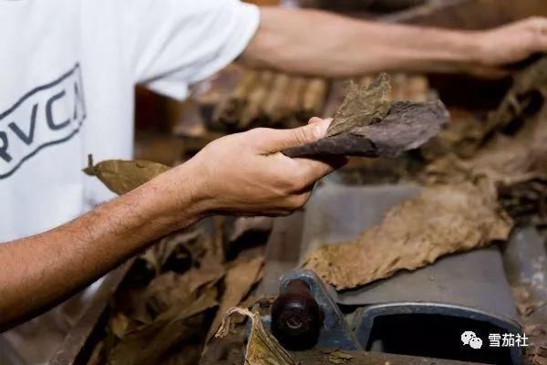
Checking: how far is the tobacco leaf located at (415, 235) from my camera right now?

Roughly 42.8 inches

